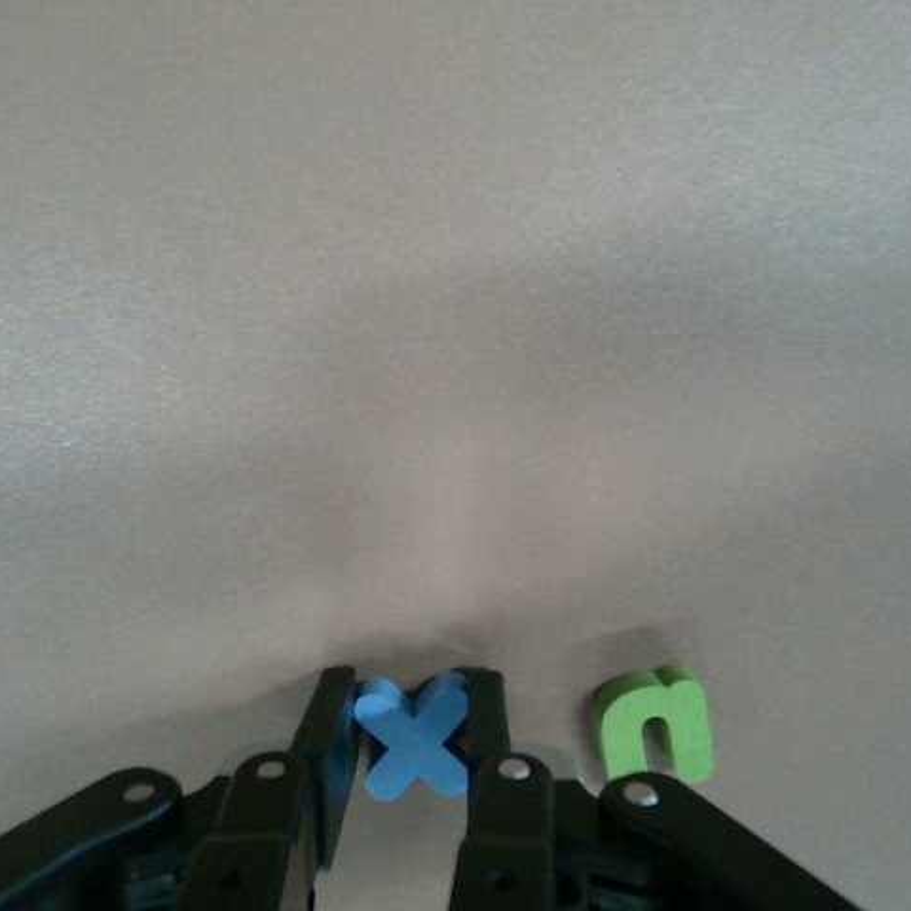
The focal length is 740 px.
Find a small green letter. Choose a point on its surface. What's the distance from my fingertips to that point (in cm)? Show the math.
Where the fingertips would meet: at (409, 741), depth ≈ 16.4 cm
Small green letter: at (642, 697), depth ≈ 15.3 cm
Ahead = object depth - fingertip depth = 15.3 - 16.4 = -1.1 cm
Right of the fingertips ≈ 4.9 cm
Down from the fingertips ≈ -1.3 cm
Distance = √(ahead² + right² + down²) = √((-1.1)² + 4.9² + (-1.3)²) = 5.2 cm
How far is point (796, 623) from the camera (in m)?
0.161
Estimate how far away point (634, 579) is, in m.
0.158
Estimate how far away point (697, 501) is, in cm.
15.6
